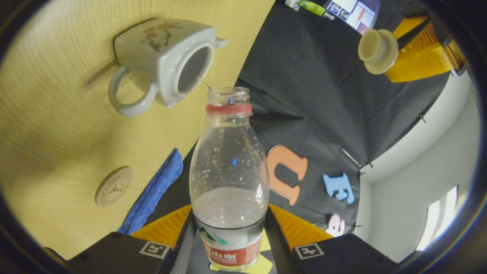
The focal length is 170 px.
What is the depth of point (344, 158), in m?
1.27
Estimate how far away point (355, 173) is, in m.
1.29
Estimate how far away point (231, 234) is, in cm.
10.4
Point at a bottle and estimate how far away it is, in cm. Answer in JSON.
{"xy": [228, 177], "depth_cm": 10.2}
